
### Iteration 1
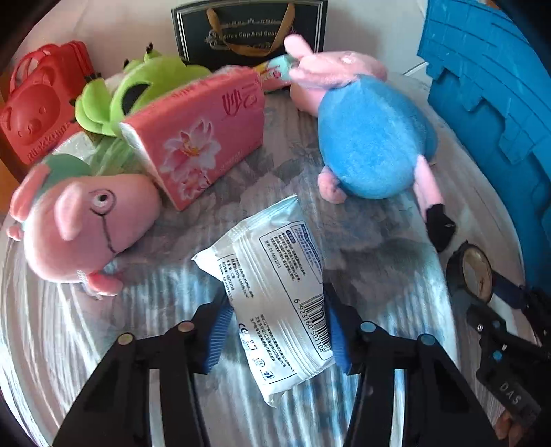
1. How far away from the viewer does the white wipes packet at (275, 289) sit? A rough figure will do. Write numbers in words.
eleven centimetres

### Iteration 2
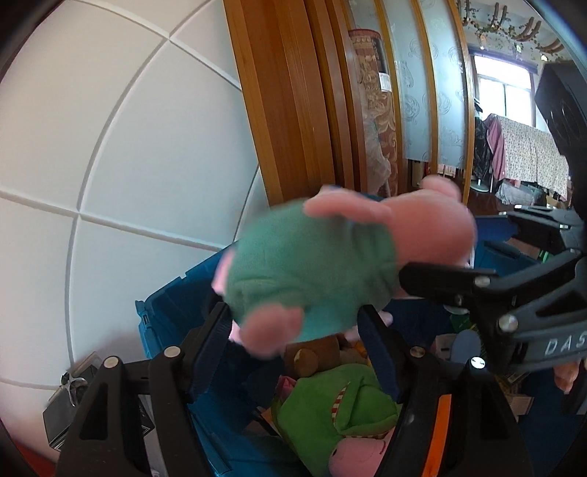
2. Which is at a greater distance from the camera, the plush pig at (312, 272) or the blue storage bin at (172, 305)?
the blue storage bin
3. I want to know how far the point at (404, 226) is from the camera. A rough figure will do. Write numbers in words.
ten centimetres

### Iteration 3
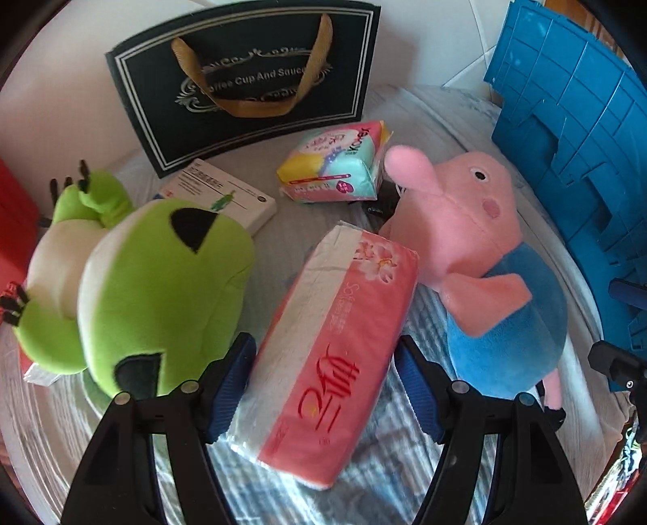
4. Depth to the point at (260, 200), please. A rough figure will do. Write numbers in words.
twenty centimetres
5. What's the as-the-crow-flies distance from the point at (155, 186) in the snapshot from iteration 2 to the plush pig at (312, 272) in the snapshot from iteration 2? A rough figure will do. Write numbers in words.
forty-five centimetres
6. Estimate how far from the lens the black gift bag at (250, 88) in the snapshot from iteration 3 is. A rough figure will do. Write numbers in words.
nineteen centimetres

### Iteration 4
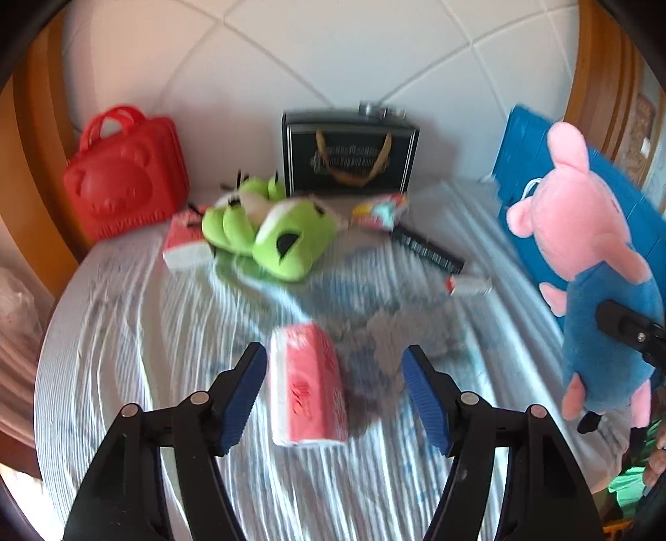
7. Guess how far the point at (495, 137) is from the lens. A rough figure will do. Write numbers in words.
sixty centimetres

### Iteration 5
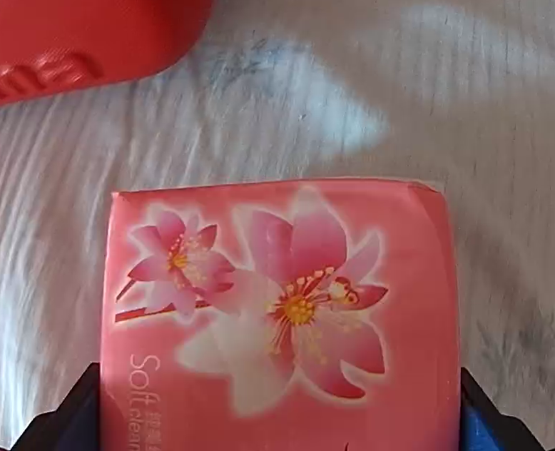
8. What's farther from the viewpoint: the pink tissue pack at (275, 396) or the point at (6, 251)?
the point at (6, 251)
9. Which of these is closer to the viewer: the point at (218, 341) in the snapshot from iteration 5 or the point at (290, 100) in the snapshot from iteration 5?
the point at (218, 341) in the snapshot from iteration 5

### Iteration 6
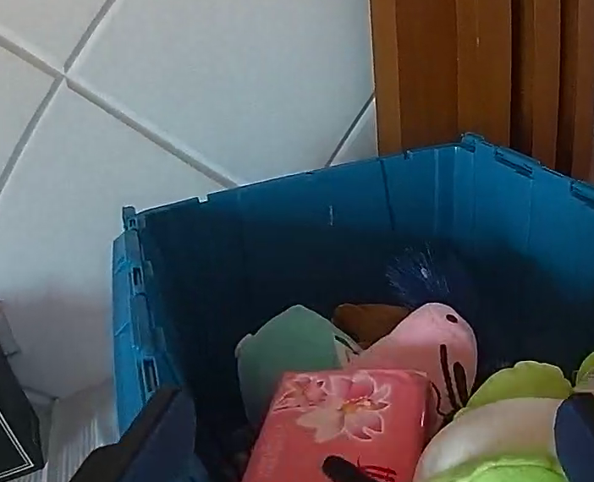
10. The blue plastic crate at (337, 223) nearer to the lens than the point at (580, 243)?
no
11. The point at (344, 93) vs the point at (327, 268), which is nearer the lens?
the point at (327, 268)
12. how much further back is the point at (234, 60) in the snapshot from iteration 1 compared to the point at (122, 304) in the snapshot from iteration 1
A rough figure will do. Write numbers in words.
seventeen centimetres
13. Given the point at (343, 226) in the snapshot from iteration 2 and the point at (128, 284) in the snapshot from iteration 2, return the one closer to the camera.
the point at (343, 226) in the snapshot from iteration 2
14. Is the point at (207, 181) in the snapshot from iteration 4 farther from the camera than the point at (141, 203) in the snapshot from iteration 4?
yes
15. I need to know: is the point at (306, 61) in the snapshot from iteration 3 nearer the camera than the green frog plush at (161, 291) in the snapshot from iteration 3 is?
no
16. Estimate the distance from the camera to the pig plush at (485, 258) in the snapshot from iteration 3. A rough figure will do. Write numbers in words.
eleven centimetres
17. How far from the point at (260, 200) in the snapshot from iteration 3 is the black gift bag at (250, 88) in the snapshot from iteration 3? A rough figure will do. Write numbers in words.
thirteen centimetres
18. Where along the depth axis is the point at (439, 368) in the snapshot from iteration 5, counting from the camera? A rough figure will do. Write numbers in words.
nine centimetres
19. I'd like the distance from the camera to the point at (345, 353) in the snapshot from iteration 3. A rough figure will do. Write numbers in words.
nine centimetres
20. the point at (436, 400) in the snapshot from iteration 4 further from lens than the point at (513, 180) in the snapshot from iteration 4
no
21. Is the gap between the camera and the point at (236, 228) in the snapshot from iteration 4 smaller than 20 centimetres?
no
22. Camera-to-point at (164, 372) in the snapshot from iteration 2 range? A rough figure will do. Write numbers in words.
six centimetres
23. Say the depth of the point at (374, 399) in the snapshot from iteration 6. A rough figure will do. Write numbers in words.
twenty-six centimetres
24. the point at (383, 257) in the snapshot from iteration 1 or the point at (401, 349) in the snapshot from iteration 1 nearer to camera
the point at (401, 349) in the snapshot from iteration 1
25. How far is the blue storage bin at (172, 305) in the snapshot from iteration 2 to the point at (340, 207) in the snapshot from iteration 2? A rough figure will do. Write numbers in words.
thirty centimetres
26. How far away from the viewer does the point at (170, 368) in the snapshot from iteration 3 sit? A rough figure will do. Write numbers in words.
nine centimetres
